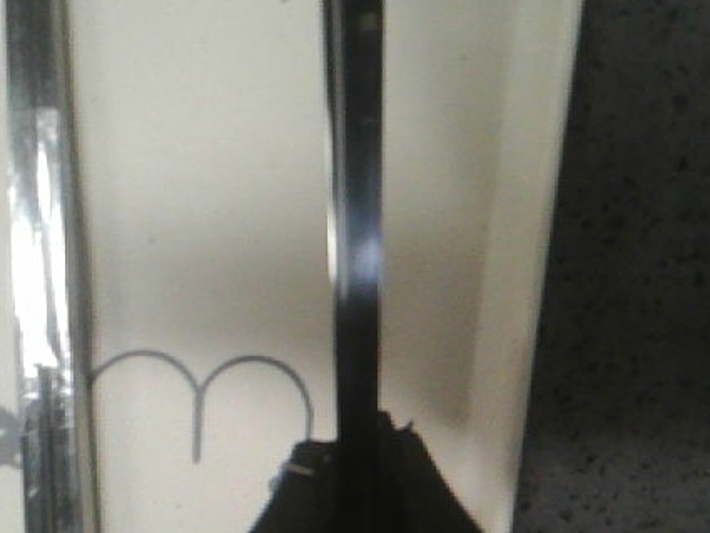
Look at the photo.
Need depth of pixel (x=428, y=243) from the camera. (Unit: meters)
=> Roughly 0.158 m from the viewpoint.
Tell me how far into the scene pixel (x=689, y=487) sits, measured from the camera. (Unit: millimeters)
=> About 170 mm.
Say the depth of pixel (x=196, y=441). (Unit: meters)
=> I'd say 0.167 m.
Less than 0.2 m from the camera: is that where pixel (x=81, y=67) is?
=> Yep.
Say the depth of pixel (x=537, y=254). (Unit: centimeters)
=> The depth is 16.0 cm.
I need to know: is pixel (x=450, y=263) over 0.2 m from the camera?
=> Nope.
